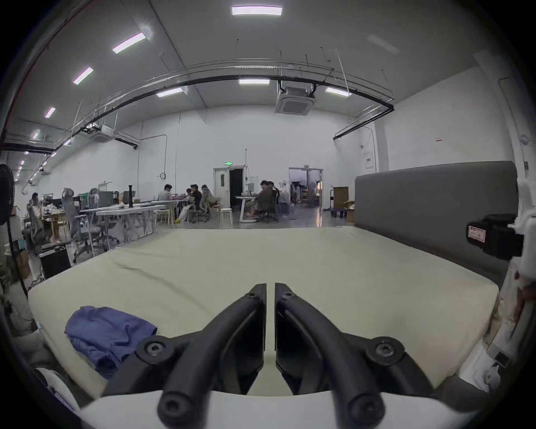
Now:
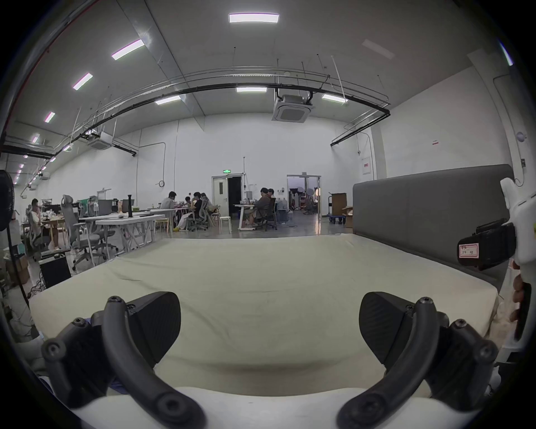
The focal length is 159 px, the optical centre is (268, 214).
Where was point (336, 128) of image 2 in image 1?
[339, 122]
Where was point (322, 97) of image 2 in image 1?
[326, 90]
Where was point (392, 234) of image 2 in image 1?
[394, 227]
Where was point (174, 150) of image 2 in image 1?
[175, 142]
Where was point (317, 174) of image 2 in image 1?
[319, 167]
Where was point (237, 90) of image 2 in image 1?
[240, 81]
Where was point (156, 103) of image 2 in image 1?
[157, 95]
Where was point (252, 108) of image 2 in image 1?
[254, 100]
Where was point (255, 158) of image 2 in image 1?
[257, 150]
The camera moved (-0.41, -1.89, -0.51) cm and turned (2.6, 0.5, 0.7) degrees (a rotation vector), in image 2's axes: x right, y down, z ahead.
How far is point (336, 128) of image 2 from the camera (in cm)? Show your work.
In image 1: (339, 122)
Lens distortion: too large to triangulate
Depth by eye ≈ 722.5 cm
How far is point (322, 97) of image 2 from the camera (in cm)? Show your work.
In image 1: (326, 90)
Lens distortion: too large to triangulate
Depth by eye ≈ 525.9 cm
